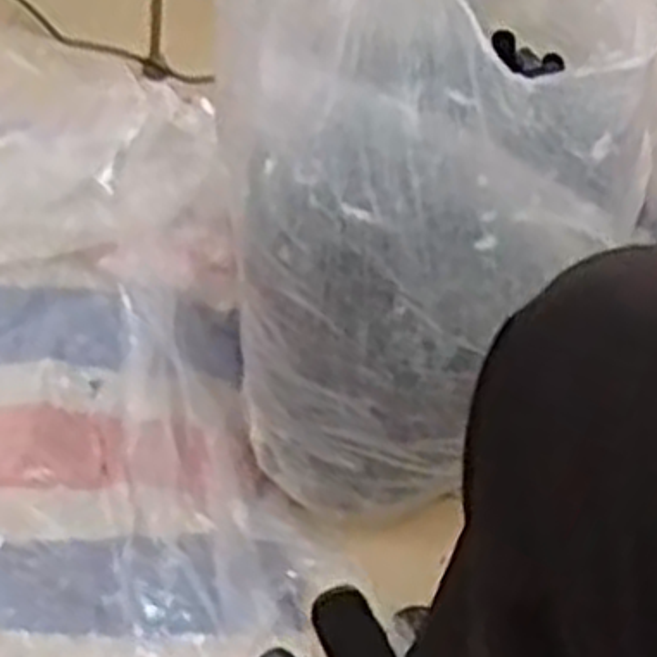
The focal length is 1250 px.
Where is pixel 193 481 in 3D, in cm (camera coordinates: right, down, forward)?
(-9.2, 10.7, 86.4)

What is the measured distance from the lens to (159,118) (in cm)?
99.9

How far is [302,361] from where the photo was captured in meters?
0.785

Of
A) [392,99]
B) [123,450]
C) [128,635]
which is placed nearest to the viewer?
[392,99]

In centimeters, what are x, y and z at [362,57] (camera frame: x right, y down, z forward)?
(1.9, -13.9, 65.6)

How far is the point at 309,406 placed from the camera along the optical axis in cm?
81.5

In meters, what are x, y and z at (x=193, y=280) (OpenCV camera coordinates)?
(-0.101, -0.035, 0.961)

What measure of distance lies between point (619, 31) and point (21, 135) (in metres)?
0.518

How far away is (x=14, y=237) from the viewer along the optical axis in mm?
1019

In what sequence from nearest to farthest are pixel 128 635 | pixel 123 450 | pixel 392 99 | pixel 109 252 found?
pixel 392 99, pixel 128 635, pixel 123 450, pixel 109 252

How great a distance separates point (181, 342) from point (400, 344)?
22.2cm

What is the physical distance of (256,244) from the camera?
0.765 m

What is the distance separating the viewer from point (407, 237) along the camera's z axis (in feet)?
2.318

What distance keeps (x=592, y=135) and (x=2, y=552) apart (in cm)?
46.8

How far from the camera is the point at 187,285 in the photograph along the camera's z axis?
0.950 metres

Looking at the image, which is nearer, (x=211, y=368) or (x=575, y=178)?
(x=575, y=178)

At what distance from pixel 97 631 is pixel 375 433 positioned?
0.225 meters

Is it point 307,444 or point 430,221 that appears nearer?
point 430,221

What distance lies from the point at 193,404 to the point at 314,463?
0.100 metres

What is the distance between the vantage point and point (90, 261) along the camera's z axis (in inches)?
39.88

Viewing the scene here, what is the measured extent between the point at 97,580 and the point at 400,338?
0.265m

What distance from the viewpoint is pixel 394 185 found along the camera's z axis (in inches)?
26.99
